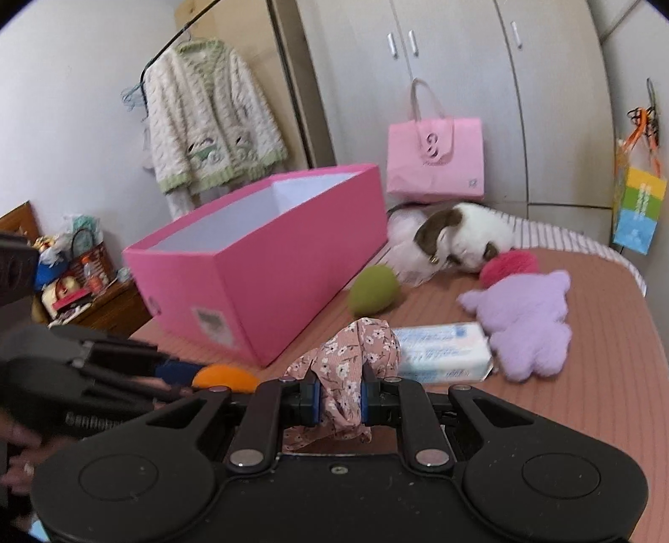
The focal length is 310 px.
Question: hey which is further back, the plush dog at (465, 237) or the shopping bag at (436, 157)
Answer: The shopping bag.

Question: How big is the depth gap between the cardigan at (212, 121) and the spot at pixel (328, 272)?
Answer: 71.4 centimeters.

Question: Which is nearest the camera out of the floral cloth at (351, 369) and the tissue pack at (442, 350)?
Answer: The floral cloth.

